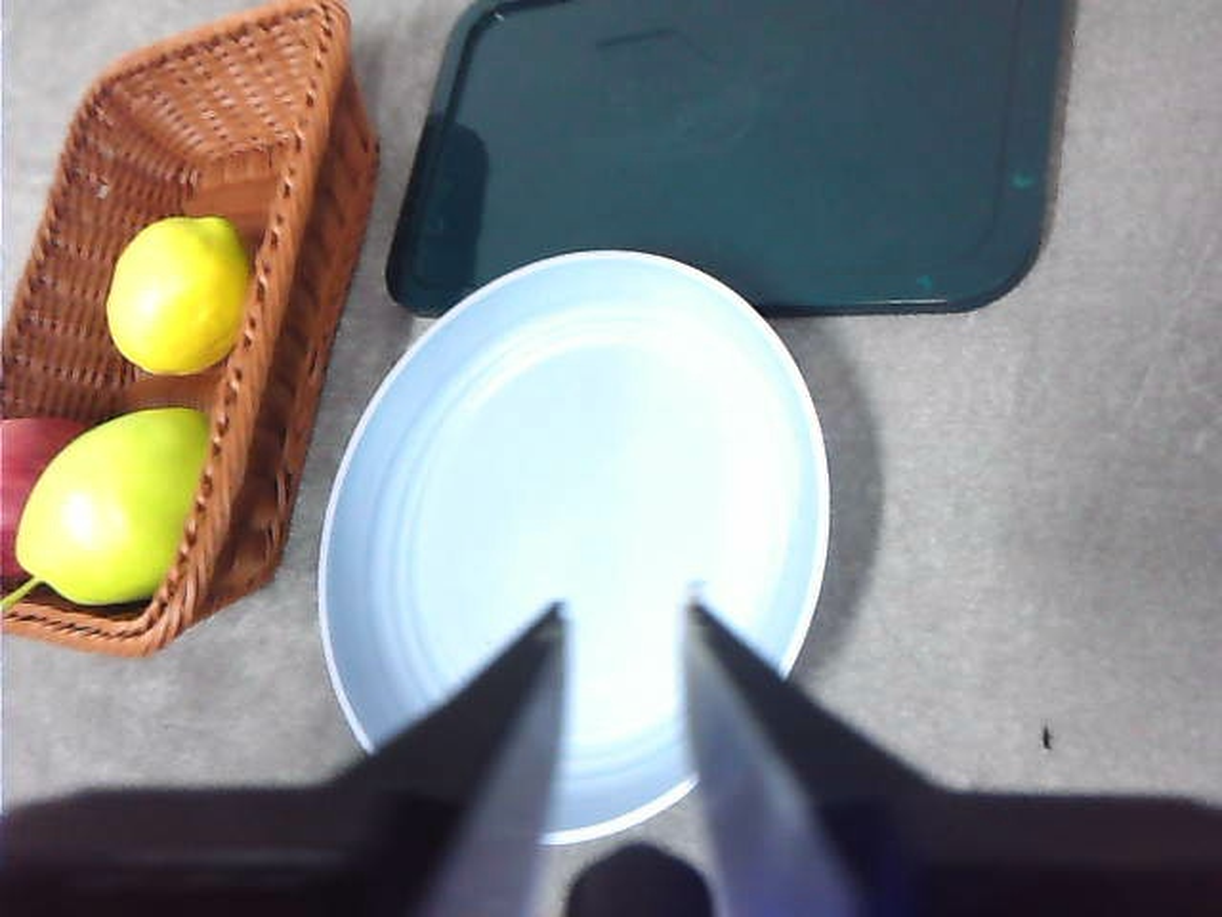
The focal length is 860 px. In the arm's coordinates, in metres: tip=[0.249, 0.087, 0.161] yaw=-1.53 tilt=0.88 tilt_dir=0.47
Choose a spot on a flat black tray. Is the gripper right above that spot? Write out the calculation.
Flat black tray: at (766, 132)
Where the gripper would land: (864, 750)
Gap right in the image ≈ -0.010 m
Gap up in the image ≈ 0.215 m
Image right, in the arm's axes = (cos(yaw), sin(yaw)) = (cos(-1.53), sin(-1.53)) = (0.041, -0.999)
Image up, in the arm's axes = (-sin(yaw), cos(yaw)) = (0.999, 0.041)
Move = gap right × image right + gap up × image up = -0.010 × (0.041, -0.999) + 0.215 × (0.999, 0.041) = (0.214, 0.019) m
Goal = tip + move = (0.249, 0.087) + (0.214, 0.019) = (0.463, 0.106) m
Distance to move = √(0.214² + 0.019²) = 0.215 m
Lined up (within 0.02 m)? 0.215 ≥ 0.02, so no
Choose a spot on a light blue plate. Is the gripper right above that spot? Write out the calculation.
Light blue plate: at (573, 497)
Where the gripper would land: (864, 750)
Gap right in the image ≈ -0.095 m
Gap up in the image ≈ 0.089 m
Image right, in the arm's axes = (cos(yaw), sin(yaw)) = (cos(-1.53), sin(-1.53)) = (0.041, -0.999)
Image up, in the arm's axes = (-sin(yaw), cos(yaw)) = (0.999, 0.041)
Move = gap right × image right + gap up × image up = -0.095 × (0.041, -0.999) + 0.089 × (0.999, 0.041) = (0.085, 0.099) m
Goal = tip + move = (0.249, 0.087) + (0.085, 0.099) = (0.334, 0.186) m
Distance to move = √(0.085² + 0.099²) = 0.130 m
Lined up (within 0.02 m)? 0.130 ≥ 0.02, so no
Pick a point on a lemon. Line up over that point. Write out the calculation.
Lemon: at (178, 293)
Where the gripper would land: (864, 750)
Gap right in the image ≈ -0.259 m
Gap up in the image ≈ 0.187 m
Image right, in the arm's axes = (cos(yaw), sin(yaw)) = (cos(-1.53), sin(-1.53)) = (0.041, -0.999)
Image up, in the arm's axes = (-sin(yaw), cos(yaw)) = (0.999, 0.041)
Move = gap right × image right + gap up × image up = -0.259 × (0.041, -0.999) + 0.187 × (0.999, 0.041) = (0.176, 0.266) m
Goal = tip + move = (0.249, 0.087) + (0.176, 0.266) = (0.425, 0.353) m
Distance to move = √(0.176² + 0.266²) = 0.319 m
Lined up already (within 0.02 m)? 0.319 ≥ 0.02, so no
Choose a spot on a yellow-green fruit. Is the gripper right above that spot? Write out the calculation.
Yellow-green fruit: at (111, 505)
Where the gripper would land: (864, 750)
Gap right in the image ≈ -0.255 m
Gap up in the image ≈ 0.087 m
Image right, in the arm's axes = (cos(yaw), sin(yaw)) = (cos(-1.53), sin(-1.53)) = (0.041, -0.999)
Image up, in the arm's axes = (-sin(yaw), cos(yaw)) = (0.999, 0.041)
Move = gap right × image right + gap up × image up = -0.255 × (0.041, -0.999) + 0.087 × (0.999, 0.041) = (0.076, 0.258) m
Goal = tip + move = (0.249, 0.087) + (0.076, 0.258) = (0.325, 0.345) m
Distance to move = √(0.076² + 0.258²) = 0.269 m
Lined up (within 0.02 m)? 0.269 ≥ 0.02, so no
